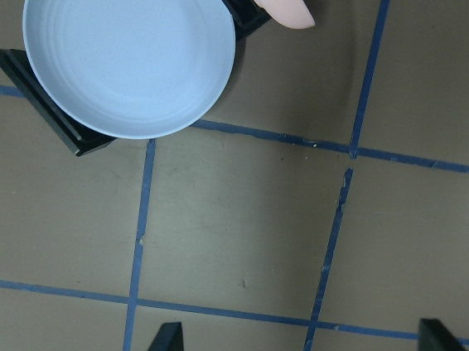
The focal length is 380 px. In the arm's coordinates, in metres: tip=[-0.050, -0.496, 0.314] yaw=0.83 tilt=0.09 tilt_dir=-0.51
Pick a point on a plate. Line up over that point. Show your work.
Plate: pixel (135, 64)
Spot straight below the gripper: (273, 187)
Offset right in the picture ≈ -0.149 m
Offset up in the picture ≈ 0.143 m
Picture right, in the arm's axes = (cos(yaw), sin(yaw)) = (cos(0.83), sin(0.83)) = (0.675, 0.738)
Picture up, in the arm's axes = (-sin(yaw), cos(yaw)) = (-0.738, 0.675)
Move = offset right × picture right + offset up × picture up = -0.149 × (0.675, 0.738) + 0.143 × (-0.738, 0.675) = (-0.206, -0.013) m
New position = tip + move = (-0.050, -0.496) + (-0.206, -0.013) = (-0.256, -0.509) m
Length of the move = √((-0.206)² + (-0.013)²) = 0.206 m
Lined up before the move (within 0.02 m)? 0.206 ≥ 0.02, so no
